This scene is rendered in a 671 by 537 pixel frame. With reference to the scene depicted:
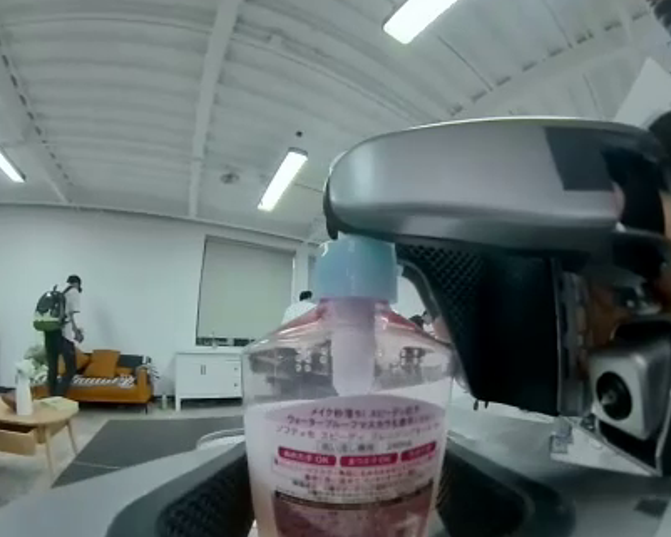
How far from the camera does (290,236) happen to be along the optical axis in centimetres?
446.3

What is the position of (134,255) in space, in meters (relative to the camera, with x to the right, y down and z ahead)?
(-2.883, -0.311, 3.183)

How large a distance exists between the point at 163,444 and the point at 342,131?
2.732m

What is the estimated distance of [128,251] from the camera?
3.137m

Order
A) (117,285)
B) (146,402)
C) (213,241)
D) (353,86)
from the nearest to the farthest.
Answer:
(353,86)
(146,402)
(117,285)
(213,241)

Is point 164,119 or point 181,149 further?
point 181,149

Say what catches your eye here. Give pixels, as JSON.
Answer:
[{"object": "bottle", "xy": [345, 497]}]

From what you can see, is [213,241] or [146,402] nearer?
[146,402]

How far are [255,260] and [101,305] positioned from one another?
8.029 ft

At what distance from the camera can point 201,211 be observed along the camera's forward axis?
3689mm

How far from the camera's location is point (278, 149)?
270.1 cm

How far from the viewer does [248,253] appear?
422.1 centimetres

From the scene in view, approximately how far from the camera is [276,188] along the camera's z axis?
110.00 inches

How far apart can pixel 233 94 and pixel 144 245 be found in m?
2.578

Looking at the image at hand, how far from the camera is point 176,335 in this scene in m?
3.256

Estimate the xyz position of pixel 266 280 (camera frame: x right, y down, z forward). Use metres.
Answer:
(-1.173, 0.181, 4.299)

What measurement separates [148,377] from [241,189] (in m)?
2.666

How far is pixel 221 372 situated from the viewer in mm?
2956
